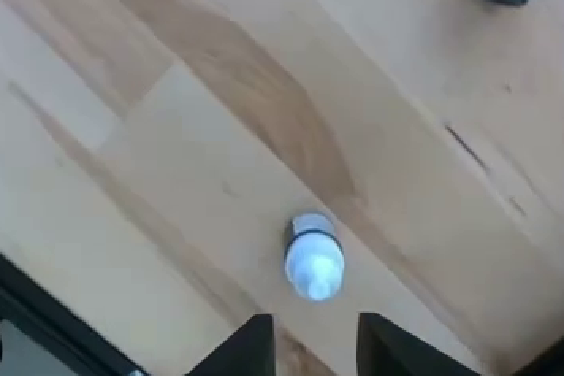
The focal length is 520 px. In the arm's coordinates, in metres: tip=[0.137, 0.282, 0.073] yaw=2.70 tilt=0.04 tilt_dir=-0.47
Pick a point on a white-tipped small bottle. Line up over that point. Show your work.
White-tipped small bottle: at (312, 259)
Where the gripper would land: (317, 258)
Error right in the picture ≈ -0.001 m
Error up in the picture ≈ 0.000 m
Picture right, in the arm's axes = (cos(yaw), sin(yaw)) = (cos(2.70), sin(2.70)) = (-0.904, 0.427)
Picture up, in the arm's axes = (-sin(yaw), cos(yaw)) = (-0.427, -0.904)
Move = error right * picture right + error up * picture up = -0.001 * (-0.904, 0.427) + 0.000 * (-0.427, -0.904) = (0.001, 0.000) m
Goal = tip + move = (0.137, 0.282) + (0.001, 0.000) = (0.138, 0.282) m
Distance to move = sqrt(0.001^2 + 0.000^2) = 0.001 m
Lined up to begin with (within 0.02 m)? 0.001 < 0.02, so yes
